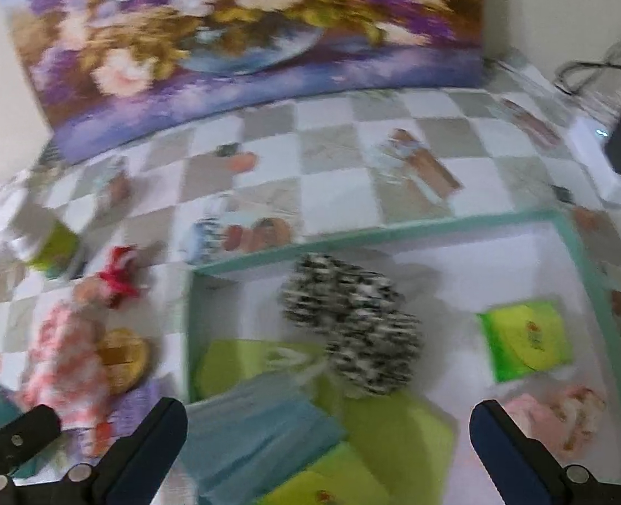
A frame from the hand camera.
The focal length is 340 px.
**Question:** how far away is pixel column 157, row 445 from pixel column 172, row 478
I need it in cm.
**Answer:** 15.2

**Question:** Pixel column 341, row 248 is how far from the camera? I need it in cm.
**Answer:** 23.7

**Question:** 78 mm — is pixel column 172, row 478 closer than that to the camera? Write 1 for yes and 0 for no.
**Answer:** 0

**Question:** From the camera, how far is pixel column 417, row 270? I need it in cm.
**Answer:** 23.6

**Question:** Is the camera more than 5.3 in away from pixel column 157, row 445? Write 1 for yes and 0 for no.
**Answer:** 0

